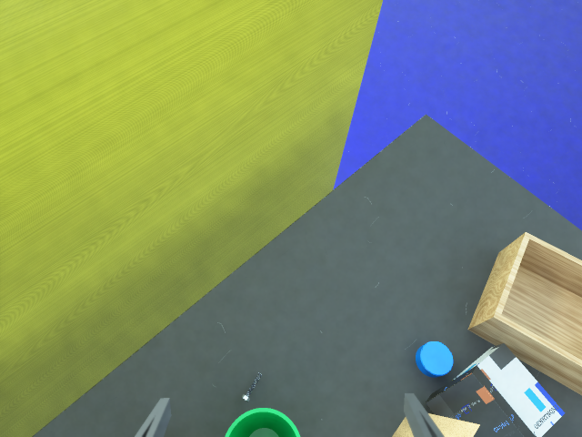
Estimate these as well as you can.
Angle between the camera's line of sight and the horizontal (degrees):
63
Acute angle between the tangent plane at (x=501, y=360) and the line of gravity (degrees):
90
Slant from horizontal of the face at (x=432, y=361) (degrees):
0
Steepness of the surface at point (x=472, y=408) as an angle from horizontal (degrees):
45
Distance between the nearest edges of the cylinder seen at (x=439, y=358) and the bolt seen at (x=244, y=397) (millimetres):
218
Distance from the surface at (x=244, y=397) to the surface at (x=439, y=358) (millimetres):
271
